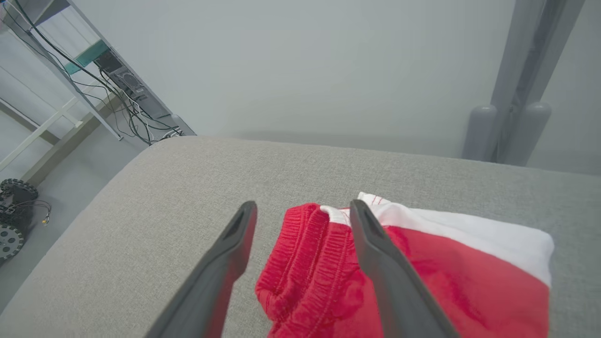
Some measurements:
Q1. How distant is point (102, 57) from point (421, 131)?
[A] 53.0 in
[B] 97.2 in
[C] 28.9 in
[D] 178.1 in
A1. A

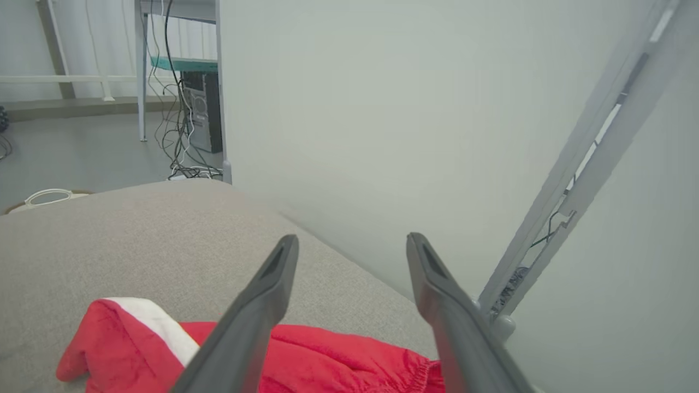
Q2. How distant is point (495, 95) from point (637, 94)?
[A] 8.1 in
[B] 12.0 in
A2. A

